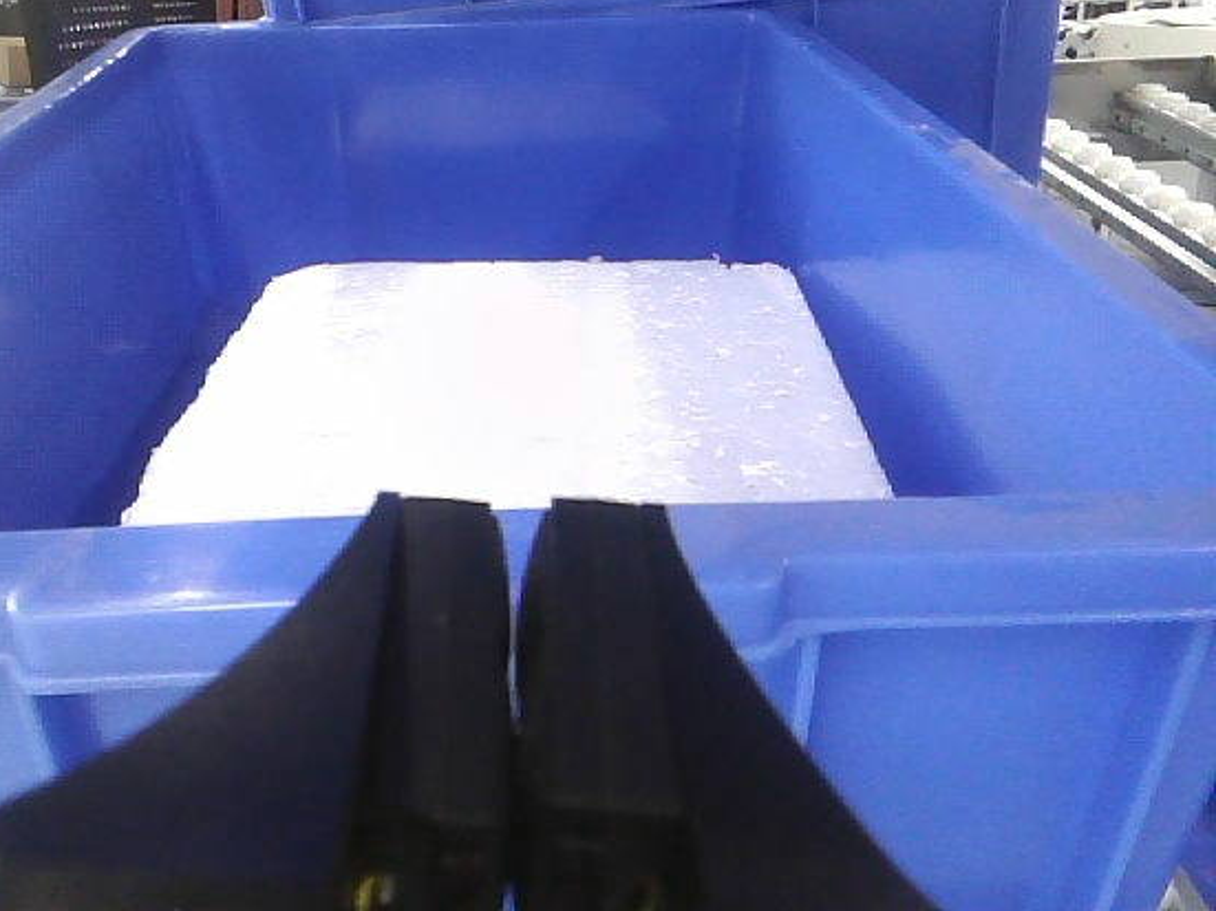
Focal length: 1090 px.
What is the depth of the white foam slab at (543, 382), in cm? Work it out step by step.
Actual size ≈ 24.6 cm
Opposite edges: (197, 396), (836, 372)
Size in the image = √((836 − 197)² + (396 − 372)²) = 639 px
Depth = focal length × actual size / size in the image = 1090 × 24.6 / 639 = 42.0 cm
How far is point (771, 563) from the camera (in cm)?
17.0
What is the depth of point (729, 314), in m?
0.46
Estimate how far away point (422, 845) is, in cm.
7.5
